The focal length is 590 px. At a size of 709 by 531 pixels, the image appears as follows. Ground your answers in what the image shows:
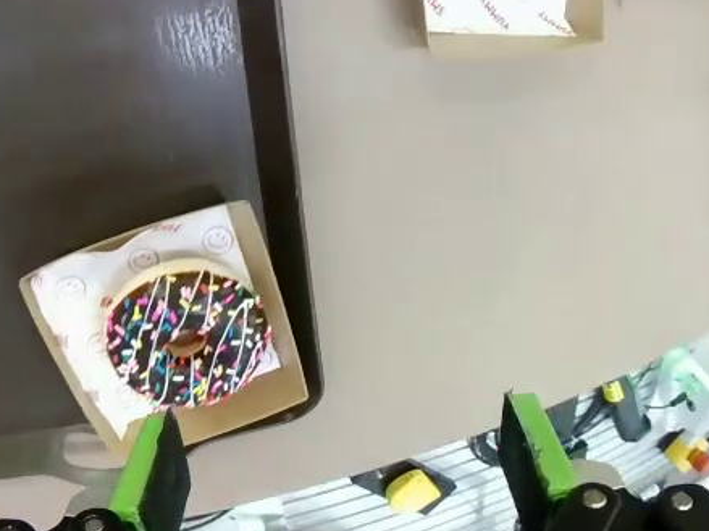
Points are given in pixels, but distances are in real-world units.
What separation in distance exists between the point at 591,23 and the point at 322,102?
186 mm

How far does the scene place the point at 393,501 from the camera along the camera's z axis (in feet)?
2.211

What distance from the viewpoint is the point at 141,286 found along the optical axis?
297 millimetres

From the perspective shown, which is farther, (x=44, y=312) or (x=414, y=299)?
(x=414, y=299)

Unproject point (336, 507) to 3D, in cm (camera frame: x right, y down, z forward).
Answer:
(-2.1, 30.2, 68.5)

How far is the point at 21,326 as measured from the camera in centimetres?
31.6

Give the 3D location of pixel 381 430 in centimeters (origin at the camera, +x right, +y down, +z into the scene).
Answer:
(2.2, 13.1, 45.2)

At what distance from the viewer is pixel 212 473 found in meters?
0.416

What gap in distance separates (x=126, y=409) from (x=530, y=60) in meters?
0.338

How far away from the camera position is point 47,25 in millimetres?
253

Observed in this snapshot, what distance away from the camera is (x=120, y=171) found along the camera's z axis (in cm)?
29.9

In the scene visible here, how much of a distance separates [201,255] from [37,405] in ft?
0.548

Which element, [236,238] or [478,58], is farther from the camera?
[478,58]

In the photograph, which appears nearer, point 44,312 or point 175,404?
point 44,312

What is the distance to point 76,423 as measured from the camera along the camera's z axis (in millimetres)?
357

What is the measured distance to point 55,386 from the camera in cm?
34.0

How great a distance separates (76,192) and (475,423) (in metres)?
0.367

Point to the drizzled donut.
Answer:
(188,334)
